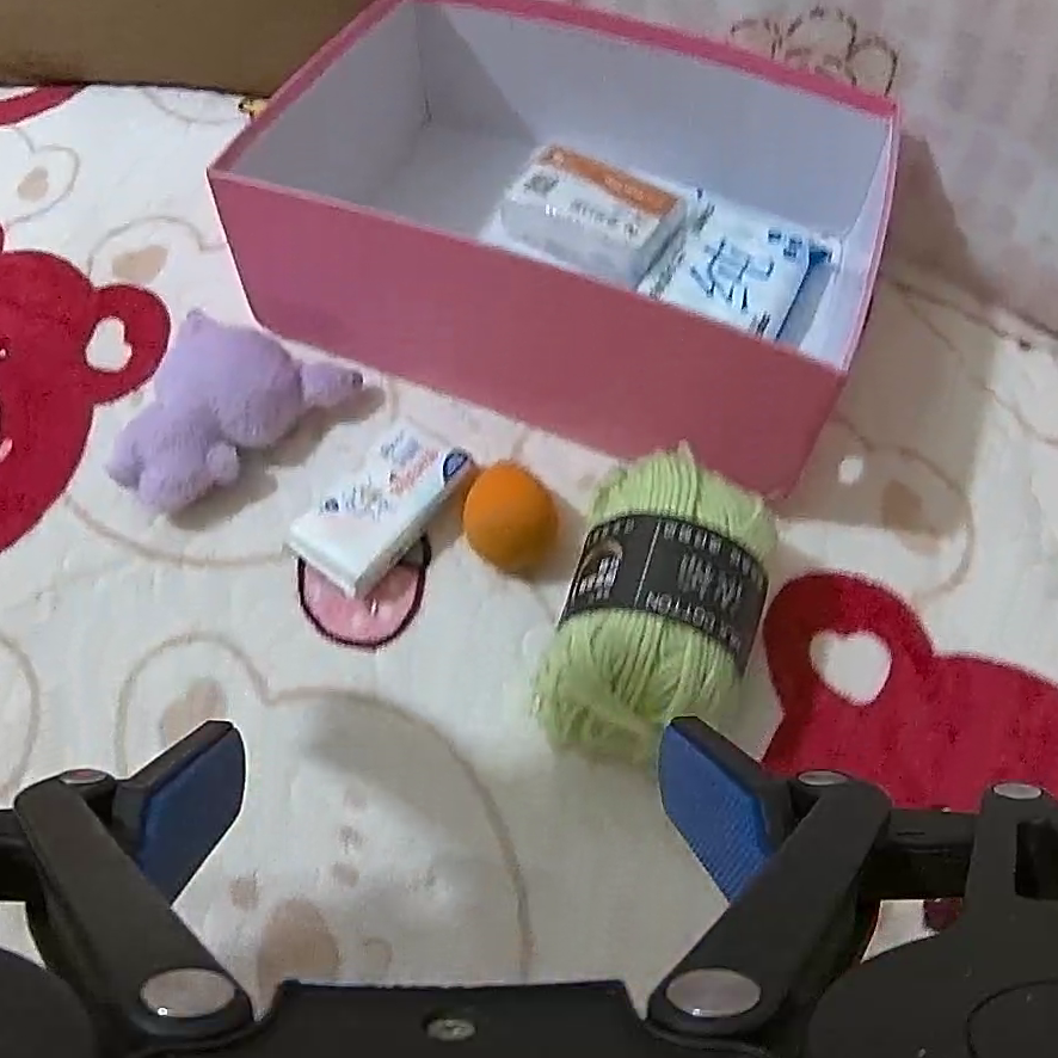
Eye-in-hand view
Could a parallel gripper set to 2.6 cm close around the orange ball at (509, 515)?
No.
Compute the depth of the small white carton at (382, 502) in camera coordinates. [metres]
About 0.402 m from the camera.
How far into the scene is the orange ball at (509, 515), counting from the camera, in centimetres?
It's about 38.8 cm away.
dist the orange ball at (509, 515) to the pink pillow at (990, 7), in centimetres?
About 35.9 cm apart.
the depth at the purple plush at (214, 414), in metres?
It's roughly 0.417 m from the lens.
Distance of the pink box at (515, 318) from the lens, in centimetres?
Roughly 37.1 cm from the viewpoint.
